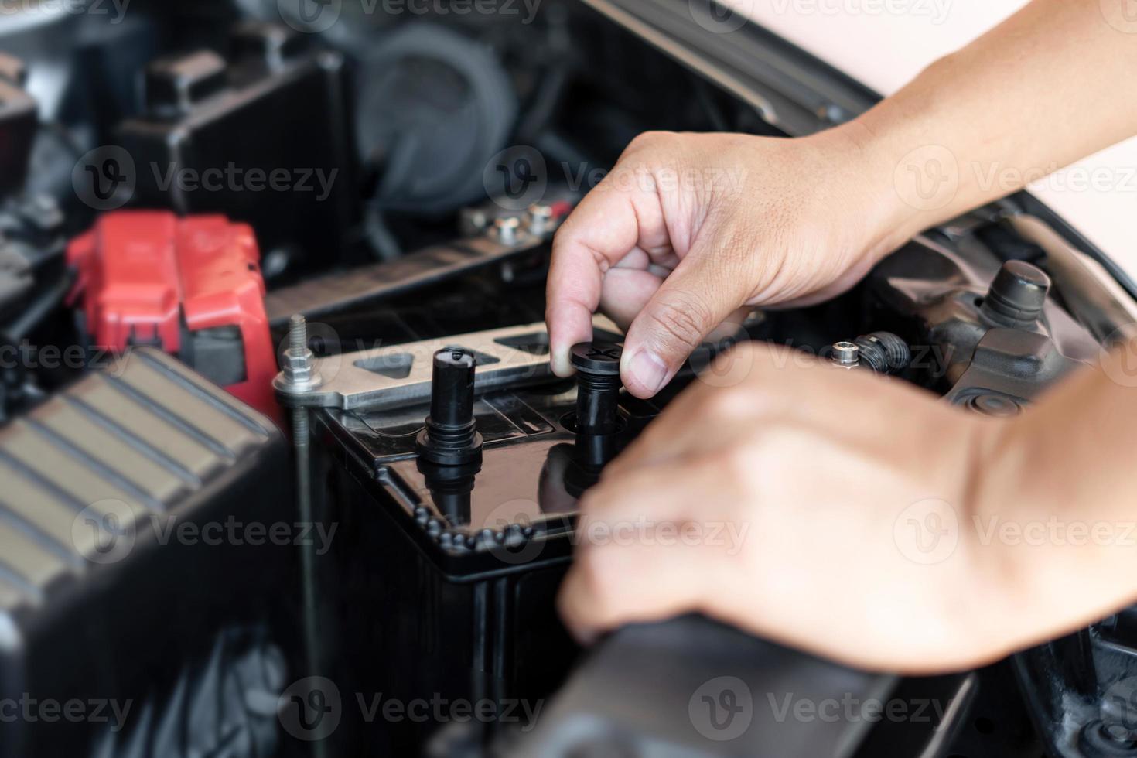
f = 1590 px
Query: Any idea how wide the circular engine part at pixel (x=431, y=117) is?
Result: approx. 9.5cm
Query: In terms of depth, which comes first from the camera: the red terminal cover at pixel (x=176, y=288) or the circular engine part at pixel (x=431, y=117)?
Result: the red terminal cover
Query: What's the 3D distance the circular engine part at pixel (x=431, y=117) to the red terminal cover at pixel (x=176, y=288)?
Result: approx. 23.7cm
